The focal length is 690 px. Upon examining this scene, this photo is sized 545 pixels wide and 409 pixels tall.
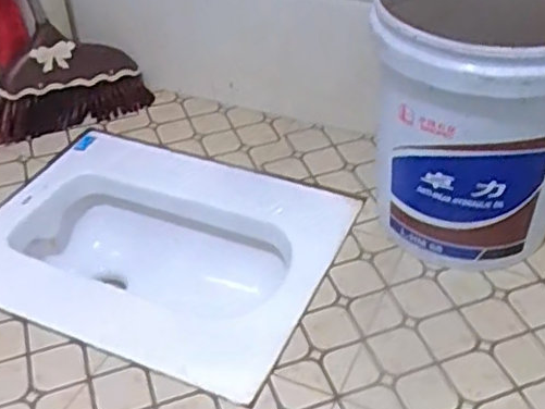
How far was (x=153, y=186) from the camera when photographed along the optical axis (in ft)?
4.220

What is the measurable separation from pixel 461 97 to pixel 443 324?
323mm

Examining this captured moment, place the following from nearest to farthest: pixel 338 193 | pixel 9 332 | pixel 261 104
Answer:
pixel 9 332
pixel 338 193
pixel 261 104

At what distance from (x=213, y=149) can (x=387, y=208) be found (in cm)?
40.8

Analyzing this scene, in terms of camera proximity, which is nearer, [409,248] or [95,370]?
[95,370]

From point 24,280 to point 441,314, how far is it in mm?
662

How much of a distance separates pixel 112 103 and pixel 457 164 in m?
0.814

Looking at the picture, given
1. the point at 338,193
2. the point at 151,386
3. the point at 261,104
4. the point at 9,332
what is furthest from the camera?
the point at 261,104

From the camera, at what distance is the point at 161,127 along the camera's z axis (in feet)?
4.595

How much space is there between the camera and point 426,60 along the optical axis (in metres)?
0.833

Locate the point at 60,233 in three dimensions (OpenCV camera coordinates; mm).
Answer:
(-404, 55, 1330)

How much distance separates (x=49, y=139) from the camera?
1.456 m

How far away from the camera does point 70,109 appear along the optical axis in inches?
56.99

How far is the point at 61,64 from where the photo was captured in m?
1.434

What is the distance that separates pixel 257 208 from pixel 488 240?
41.1cm

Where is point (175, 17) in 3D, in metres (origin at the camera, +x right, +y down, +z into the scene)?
(-0.232, -0.448, 1.653)

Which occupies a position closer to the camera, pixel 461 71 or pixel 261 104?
pixel 461 71

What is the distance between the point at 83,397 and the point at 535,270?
67.1 cm

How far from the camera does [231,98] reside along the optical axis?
57.72 inches

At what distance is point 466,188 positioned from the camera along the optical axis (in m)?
0.936

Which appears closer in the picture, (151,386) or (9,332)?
(151,386)

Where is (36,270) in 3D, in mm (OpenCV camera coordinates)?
(-392, 109, 1160)

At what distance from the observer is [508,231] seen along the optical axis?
0.989 m
